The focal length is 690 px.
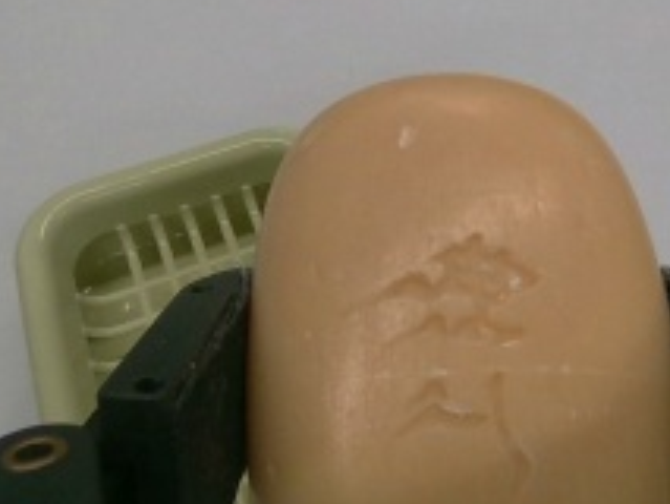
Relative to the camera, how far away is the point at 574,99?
231mm

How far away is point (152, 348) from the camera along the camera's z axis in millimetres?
77

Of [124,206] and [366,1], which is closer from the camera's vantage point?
[124,206]

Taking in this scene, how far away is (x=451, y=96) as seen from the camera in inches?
3.58

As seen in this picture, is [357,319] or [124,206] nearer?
[357,319]

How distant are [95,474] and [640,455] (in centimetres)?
5.7

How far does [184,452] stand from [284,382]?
0.049 ft

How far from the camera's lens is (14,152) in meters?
0.232

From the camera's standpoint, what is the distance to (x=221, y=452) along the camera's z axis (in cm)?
8.0

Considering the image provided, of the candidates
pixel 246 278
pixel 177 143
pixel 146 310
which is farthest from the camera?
pixel 177 143

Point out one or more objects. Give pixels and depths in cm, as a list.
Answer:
- pale green slotted soap dish [124, 256]: 19.3 cm

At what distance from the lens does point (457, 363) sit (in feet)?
0.244

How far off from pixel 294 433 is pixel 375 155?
3.5cm

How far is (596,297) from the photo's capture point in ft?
0.255

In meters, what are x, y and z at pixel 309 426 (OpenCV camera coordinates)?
(-0.003, 0.020, 0.076)

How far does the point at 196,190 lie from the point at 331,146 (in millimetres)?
106

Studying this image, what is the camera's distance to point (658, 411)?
0.250 feet

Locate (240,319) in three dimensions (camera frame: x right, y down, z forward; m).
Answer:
(-0.012, 0.009, 0.087)
